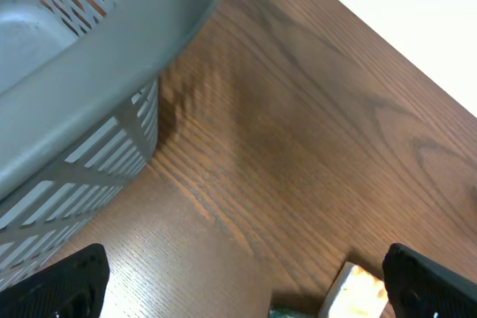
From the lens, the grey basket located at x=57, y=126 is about 0.08 metres away.
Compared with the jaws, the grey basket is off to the left.
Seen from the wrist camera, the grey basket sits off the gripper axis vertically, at 0.05 metres up.
